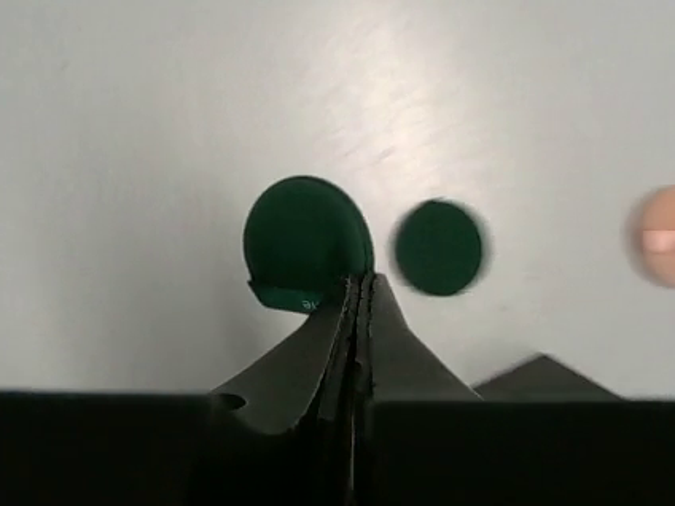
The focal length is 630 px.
depth of the point at 540,183
(Unit: mm) Number only.
=> 347
What's the depth to the point at 204,137 in mm? Number only.
=> 336
Work out how far the point at 389,236 is from the camera's viewpoint. (Unit: mm) Number only.
=> 344
If I'm looking through this camera, how far away is the point at 589,196 in mm? Number only.
=> 349
what depth is the point at 405,389 at
(Unit: mm) Number only.
=> 81
